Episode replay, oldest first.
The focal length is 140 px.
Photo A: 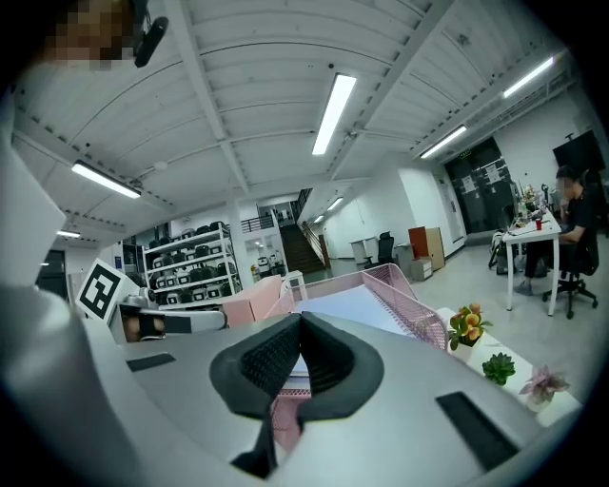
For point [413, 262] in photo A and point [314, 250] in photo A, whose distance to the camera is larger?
point [314, 250] in photo A
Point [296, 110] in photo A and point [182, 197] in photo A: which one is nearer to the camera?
point [296, 110] in photo A
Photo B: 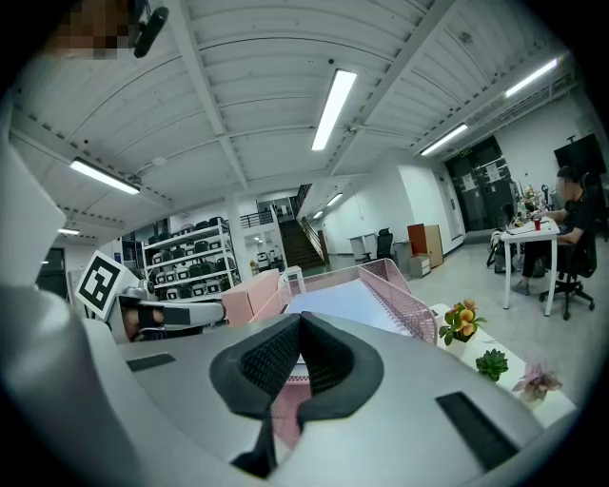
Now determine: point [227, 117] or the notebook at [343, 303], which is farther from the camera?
point [227, 117]
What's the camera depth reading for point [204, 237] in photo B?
approximately 2.80 m
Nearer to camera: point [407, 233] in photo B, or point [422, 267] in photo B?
point [422, 267] in photo B
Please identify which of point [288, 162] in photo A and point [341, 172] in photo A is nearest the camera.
point [288, 162] in photo A
